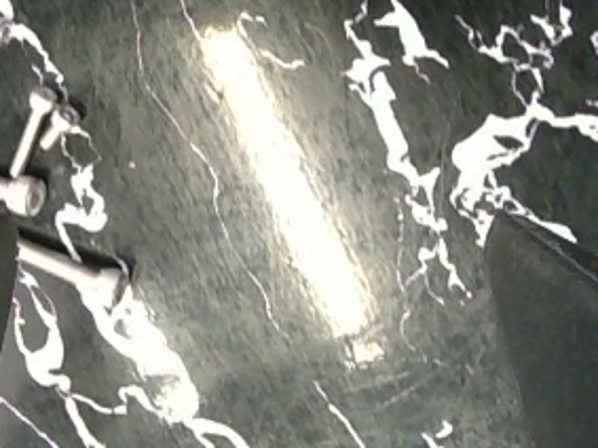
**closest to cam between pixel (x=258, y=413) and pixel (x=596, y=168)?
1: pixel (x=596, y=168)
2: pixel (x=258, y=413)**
1

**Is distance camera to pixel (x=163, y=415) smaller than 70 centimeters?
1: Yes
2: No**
1

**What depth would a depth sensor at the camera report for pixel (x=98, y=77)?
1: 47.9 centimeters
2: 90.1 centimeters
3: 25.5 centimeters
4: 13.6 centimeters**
3

